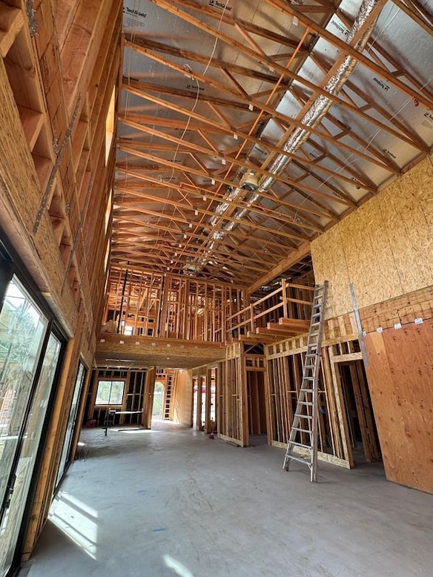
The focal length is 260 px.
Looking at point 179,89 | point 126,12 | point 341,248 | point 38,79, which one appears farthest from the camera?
point 341,248

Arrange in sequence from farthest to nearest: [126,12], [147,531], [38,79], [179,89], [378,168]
[378,168] → [179,89] → [126,12] → [147,531] → [38,79]

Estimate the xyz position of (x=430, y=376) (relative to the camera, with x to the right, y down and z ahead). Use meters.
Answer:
(3.46, 1.43, 4.13)

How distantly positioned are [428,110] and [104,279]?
720cm

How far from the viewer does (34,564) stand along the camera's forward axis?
7.39 ft

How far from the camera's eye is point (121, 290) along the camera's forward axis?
13.0 meters

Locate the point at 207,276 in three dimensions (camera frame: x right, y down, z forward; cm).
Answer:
(-35, -46, 1060)

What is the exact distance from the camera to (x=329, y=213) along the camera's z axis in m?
6.46

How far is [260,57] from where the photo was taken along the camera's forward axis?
11.2 ft

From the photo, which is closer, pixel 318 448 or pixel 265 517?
pixel 265 517

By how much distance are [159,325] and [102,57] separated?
6.96 m

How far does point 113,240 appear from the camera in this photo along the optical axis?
7988 mm

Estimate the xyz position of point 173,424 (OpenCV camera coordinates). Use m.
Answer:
(-2.23, 7.14, 13.30)

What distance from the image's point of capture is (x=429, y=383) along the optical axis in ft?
13.5

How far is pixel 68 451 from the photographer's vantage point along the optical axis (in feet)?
17.2

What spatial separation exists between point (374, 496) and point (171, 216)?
6478 millimetres

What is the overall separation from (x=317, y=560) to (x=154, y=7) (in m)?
6.31

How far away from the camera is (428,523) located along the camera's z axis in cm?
295

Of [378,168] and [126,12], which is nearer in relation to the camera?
[126,12]

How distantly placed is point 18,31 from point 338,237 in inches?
261

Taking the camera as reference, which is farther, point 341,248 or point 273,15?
point 341,248

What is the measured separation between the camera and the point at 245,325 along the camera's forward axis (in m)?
9.90

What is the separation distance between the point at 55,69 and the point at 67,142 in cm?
38
